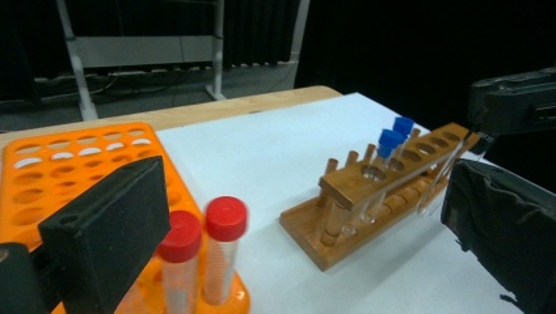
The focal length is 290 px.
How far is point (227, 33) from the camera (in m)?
2.167
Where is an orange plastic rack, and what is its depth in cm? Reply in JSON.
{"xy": [58, 162], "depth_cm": 24.6}
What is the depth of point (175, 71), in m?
2.157
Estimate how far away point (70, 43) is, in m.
1.306
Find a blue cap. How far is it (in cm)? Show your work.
Location: (391, 140)
Opposite edges: (378, 152), (395, 132)
Size in pixels = sqrt((395 - 378)^2 + (152 - 132)^2) = 26 px
True size ≈ 2.0 cm
Distance = focal length * true size / size in pixels = 290 * 2.0 / 26 = 22.3 cm
